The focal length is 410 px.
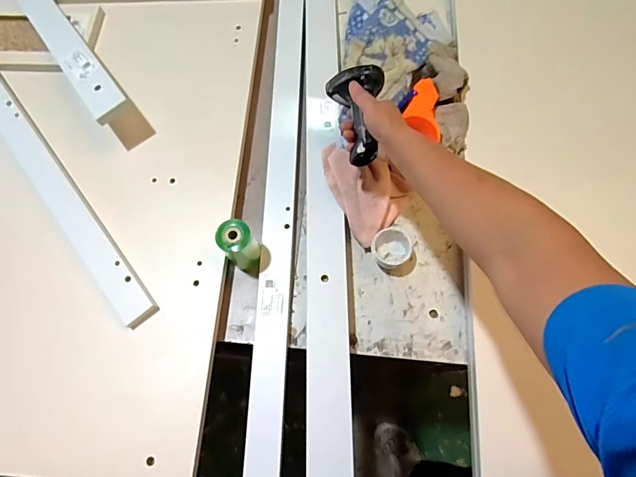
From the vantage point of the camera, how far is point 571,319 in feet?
0.832

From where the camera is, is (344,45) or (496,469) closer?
(496,469)

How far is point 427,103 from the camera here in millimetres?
647

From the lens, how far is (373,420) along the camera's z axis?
1161 mm

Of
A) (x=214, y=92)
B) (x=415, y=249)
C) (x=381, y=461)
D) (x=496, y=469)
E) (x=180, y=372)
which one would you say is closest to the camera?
(x=496, y=469)

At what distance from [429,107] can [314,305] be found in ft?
1.182

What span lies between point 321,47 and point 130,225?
1.465 ft

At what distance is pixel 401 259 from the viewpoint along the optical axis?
1.968 ft

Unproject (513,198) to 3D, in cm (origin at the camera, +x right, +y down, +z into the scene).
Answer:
(17.4, -3.6, 36.0)

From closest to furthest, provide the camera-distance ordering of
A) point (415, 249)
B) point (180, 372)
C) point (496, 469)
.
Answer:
point (496, 469)
point (180, 372)
point (415, 249)

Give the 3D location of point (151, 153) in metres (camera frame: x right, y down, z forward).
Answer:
(-0.275, -0.141, 0.672)

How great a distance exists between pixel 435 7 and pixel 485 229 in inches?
21.78

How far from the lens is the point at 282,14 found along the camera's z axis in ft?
2.534

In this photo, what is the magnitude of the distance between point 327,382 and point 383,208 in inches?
10.40

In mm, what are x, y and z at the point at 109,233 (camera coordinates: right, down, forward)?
(-313, -8, 611)

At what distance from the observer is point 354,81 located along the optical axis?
550 millimetres

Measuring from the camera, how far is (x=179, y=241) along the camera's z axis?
0.616 m

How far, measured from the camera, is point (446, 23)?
2.349ft

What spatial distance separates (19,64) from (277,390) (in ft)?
2.381

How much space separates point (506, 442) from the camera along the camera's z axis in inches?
19.27

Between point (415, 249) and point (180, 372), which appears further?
point (415, 249)

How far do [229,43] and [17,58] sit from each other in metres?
0.381

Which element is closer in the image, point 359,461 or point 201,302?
point 201,302
